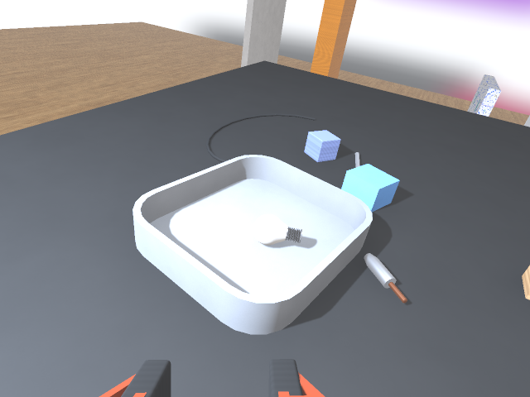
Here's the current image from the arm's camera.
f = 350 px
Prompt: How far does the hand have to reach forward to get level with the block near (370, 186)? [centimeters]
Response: 24.4 centimeters from the fingertips.

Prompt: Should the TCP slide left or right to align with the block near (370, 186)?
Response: It's right for the block near (370, 186).

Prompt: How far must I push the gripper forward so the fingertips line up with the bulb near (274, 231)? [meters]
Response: Around 0.170 meters to go.

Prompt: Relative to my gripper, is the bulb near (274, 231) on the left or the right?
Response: I'm going with right.

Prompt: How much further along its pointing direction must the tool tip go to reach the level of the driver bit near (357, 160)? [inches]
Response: 13.6 inches ahead.

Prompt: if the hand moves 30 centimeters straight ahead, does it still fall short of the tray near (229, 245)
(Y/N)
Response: N.

